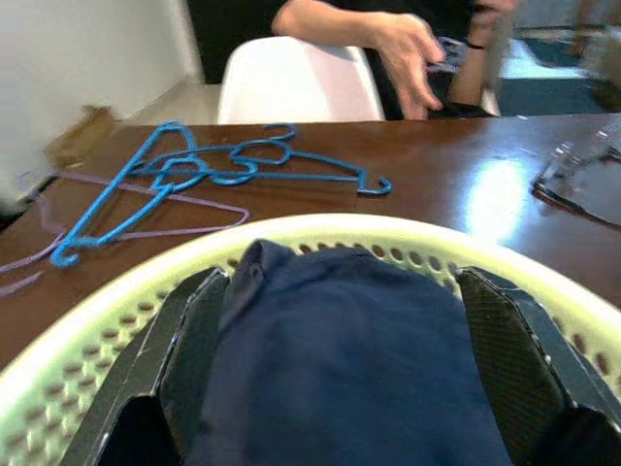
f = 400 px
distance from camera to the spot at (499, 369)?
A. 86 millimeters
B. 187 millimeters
A. 86 millimeters
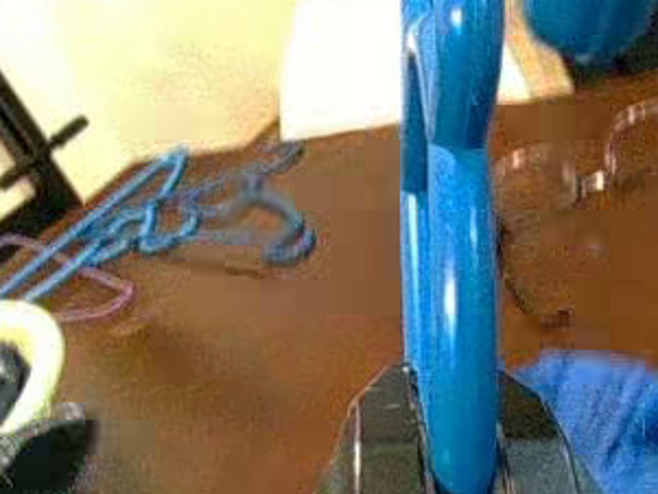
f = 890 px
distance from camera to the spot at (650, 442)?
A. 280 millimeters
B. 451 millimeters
A. 280 millimeters
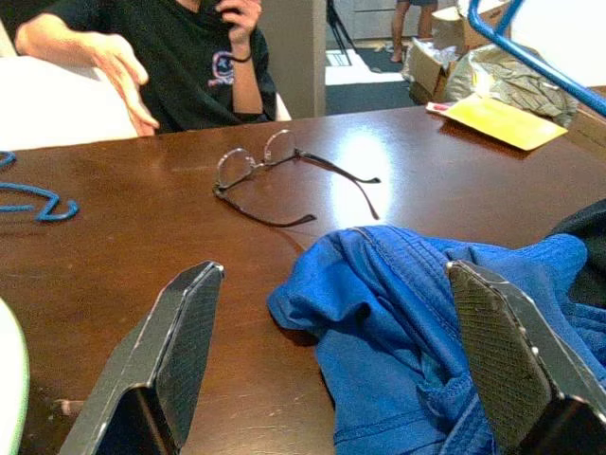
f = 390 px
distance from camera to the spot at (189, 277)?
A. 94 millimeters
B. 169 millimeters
A. 94 millimeters
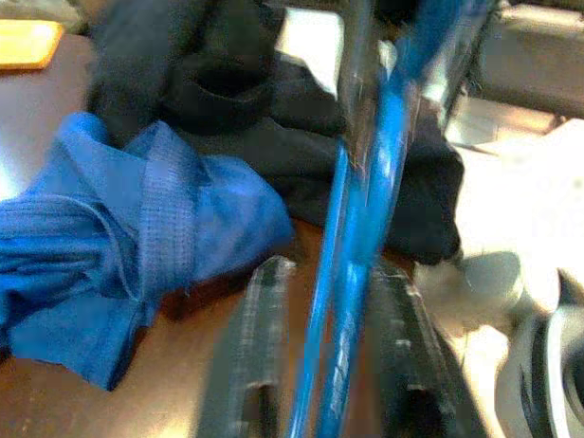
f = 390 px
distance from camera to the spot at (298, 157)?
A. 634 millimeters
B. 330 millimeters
B. 330 millimeters
